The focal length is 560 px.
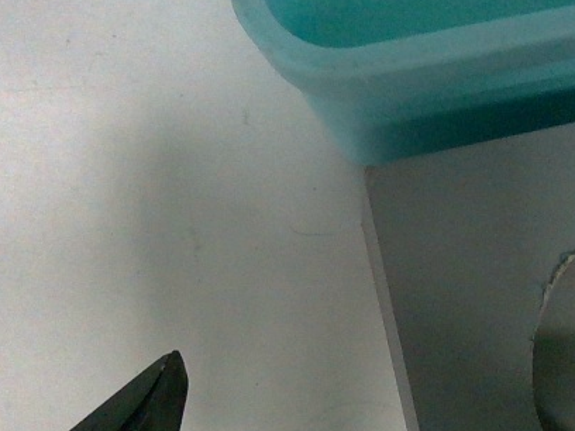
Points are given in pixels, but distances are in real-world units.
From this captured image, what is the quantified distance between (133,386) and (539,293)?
0.068 meters

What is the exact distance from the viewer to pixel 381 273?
0.102 metres

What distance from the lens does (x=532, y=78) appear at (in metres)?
0.097

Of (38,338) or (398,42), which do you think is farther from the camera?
(38,338)

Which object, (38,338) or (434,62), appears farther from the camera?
(38,338)

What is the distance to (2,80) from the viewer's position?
7.89 inches

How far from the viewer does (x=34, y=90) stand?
19.9cm

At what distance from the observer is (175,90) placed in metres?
0.193

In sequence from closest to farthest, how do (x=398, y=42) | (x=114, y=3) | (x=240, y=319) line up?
(x=398, y=42) → (x=240, y=319) → (x=114, y=3)

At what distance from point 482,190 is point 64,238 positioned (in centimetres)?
14.3

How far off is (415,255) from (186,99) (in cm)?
12.0

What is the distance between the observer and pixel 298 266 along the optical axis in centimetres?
18.0

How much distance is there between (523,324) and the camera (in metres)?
0.091

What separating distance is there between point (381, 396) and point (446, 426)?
8.3cm

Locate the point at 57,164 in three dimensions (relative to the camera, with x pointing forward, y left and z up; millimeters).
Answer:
(194, 75, 17)

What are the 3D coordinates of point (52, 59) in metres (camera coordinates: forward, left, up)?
(0.199, 0.078, 0.052)

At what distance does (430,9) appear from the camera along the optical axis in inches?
7.26

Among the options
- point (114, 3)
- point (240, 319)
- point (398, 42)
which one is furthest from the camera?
point (114, 3)

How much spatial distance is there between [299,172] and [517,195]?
0.319 ft

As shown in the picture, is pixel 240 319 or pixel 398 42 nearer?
pixel 398 42

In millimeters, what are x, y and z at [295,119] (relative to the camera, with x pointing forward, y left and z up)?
(186, -3, 31)

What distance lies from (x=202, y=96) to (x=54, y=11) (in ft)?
0.194

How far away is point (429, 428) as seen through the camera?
90mm
